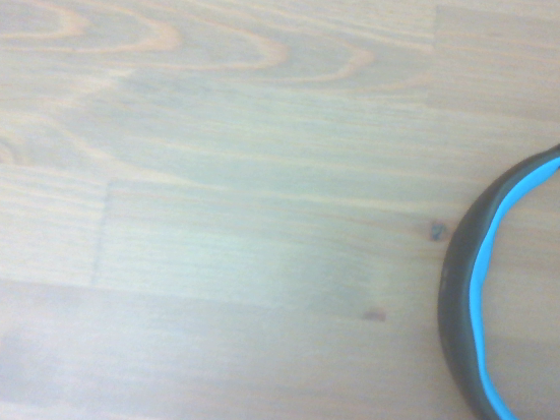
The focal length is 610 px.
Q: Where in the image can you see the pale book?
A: I can't find the pale book in this picture.
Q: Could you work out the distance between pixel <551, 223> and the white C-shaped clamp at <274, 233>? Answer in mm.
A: This image doesn't seem to have a white C-shaped clamp in it.
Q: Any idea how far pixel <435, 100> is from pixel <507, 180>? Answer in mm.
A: 50 mm
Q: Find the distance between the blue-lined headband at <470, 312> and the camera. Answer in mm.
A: 232 mm
